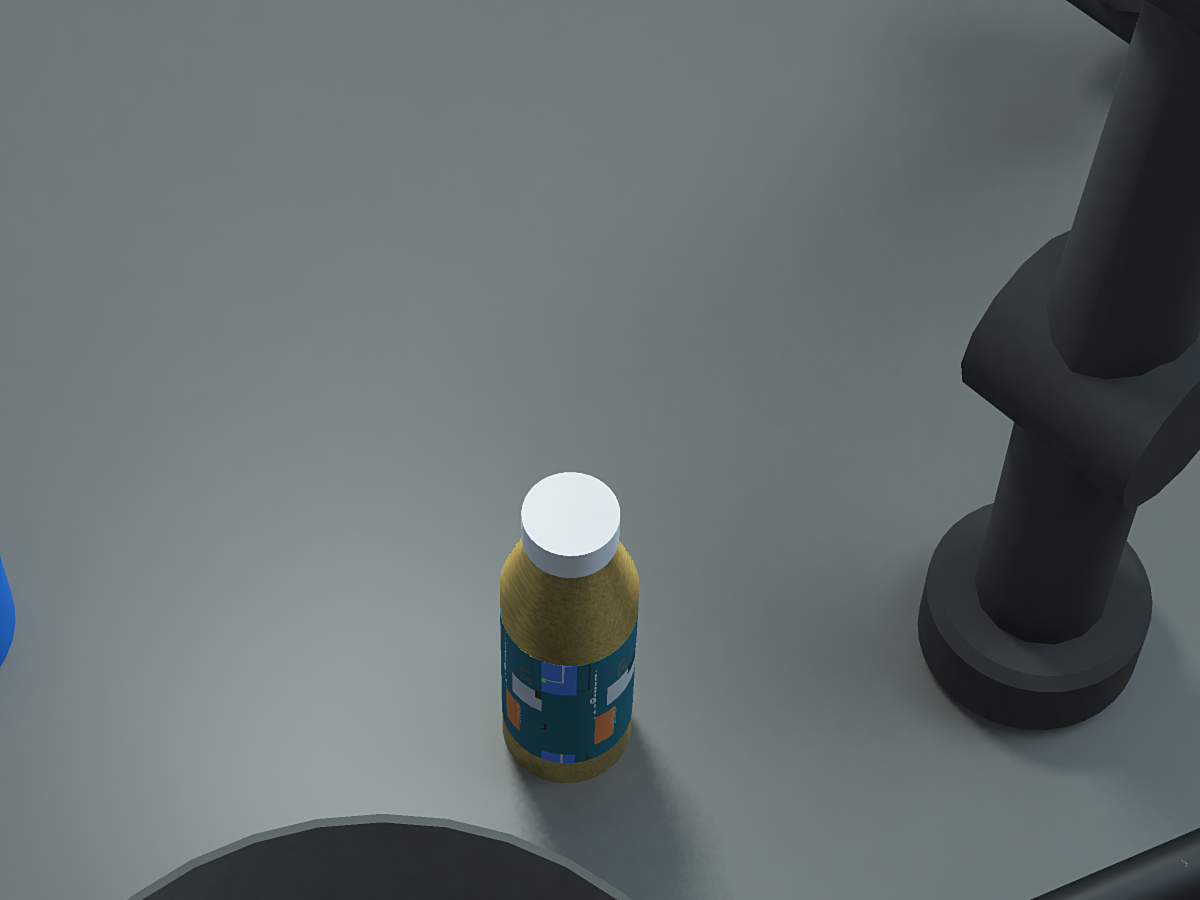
**Question:** How far from the camera would you say the bottle near (568, 632) is?
[1] 47 centimetres
[2] 89 centimetres
**Answer:** 2

**Question:** Quick one: depth of the surface at (1155, 114)?
[1] 47 centimetres
[2] 75 centimetres
**Answer:** 2

**Question:** Please tell me the depth of the surface at (991, 549) as seen from the camera.
[1] 94 centimetres
[2] 46 centimetres
[3] 22 centimetres
**Answer:** 1

